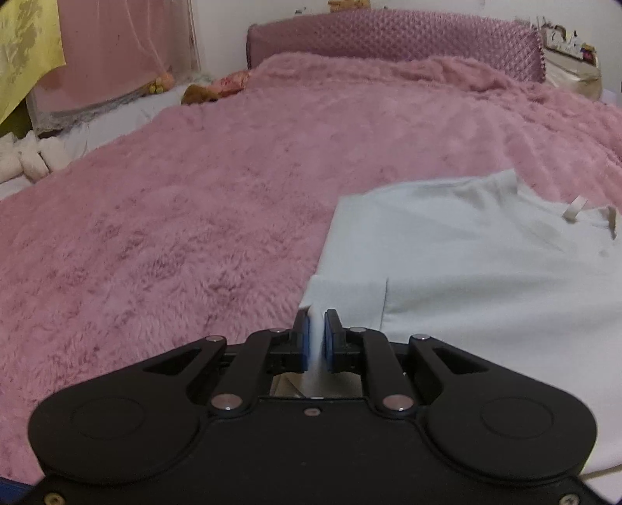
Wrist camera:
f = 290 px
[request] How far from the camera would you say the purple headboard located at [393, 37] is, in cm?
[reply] Roughly 131.5 cm
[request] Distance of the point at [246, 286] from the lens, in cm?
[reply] Roughly 20.5 cm
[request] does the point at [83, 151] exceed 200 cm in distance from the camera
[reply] No
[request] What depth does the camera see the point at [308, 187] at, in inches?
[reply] Roughly 12.8 in
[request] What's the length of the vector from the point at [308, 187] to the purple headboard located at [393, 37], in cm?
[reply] Roughly 160.5 cm
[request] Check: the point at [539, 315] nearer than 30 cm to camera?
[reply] Yes
